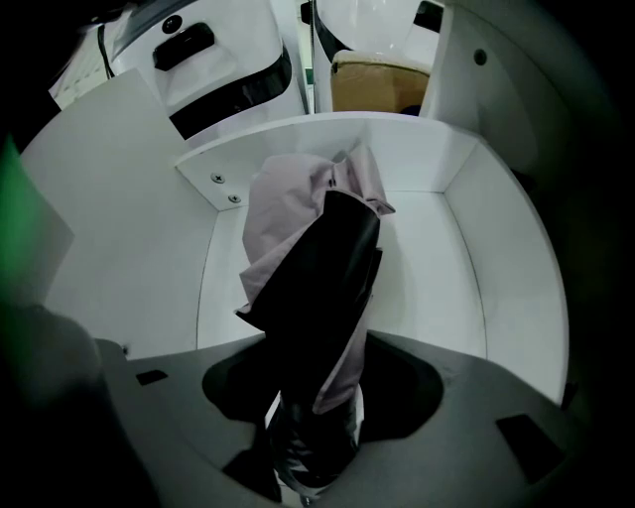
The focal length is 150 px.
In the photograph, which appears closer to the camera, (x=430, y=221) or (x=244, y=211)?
(x=430, y=221)

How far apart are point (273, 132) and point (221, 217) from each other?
124 mm

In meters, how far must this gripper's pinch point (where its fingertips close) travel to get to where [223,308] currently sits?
0.10

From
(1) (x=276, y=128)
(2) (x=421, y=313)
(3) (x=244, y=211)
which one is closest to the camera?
(1) (x=276, y=128)

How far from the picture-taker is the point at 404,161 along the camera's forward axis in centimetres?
11.8

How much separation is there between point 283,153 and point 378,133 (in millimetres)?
79

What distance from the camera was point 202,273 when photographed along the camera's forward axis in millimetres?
151

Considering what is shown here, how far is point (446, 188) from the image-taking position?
0.449ft

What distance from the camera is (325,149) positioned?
4.30 inches

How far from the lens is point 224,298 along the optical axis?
13.8cm

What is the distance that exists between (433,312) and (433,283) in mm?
26

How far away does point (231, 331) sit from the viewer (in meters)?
0.13

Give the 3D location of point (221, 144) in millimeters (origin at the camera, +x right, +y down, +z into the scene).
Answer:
(-80, -91, 94)

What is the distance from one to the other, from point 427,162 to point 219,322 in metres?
0.27

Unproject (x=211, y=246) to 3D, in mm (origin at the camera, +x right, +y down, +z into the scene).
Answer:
(-129, -10, 158)

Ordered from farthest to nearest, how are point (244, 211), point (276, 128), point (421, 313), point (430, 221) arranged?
point (244, 211) → point (430, 221) → point (421, 313) → point (276, 128)

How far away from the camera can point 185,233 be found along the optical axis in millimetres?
127

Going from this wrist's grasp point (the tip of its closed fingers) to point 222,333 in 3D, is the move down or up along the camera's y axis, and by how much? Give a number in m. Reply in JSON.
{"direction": "down", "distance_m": 0.029}

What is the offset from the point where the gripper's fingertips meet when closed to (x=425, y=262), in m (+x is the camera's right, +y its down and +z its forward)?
(0.108, -0.046, 0.018)

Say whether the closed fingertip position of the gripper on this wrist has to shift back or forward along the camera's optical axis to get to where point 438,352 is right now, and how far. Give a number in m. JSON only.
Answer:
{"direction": "back", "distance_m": 0.050}

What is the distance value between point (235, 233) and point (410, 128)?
0.20 meters

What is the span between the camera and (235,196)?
5.90 inches

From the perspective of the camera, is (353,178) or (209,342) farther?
(209,342)

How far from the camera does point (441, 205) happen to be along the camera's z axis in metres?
0.14

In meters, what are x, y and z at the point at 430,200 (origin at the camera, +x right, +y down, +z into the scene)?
(0.127, -0.062, 0.143)

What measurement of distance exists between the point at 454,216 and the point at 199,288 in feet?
1.00

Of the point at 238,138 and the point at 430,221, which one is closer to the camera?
the point at 238,138
